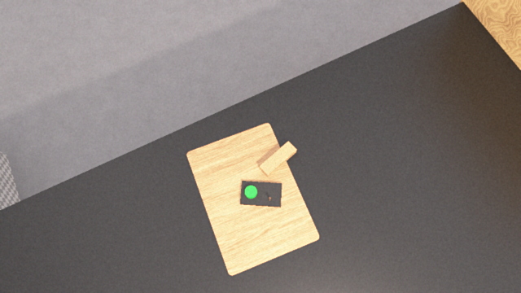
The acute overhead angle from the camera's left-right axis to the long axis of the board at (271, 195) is 4°.
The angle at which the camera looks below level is 70°.
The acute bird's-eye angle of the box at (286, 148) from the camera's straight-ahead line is 47°.
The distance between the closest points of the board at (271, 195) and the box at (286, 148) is 0.018 m.
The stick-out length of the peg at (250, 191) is 0.014 m.
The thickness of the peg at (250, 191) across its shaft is 0.037 m.
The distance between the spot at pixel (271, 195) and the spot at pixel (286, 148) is 0.156 m.
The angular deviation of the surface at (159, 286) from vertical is 90°.
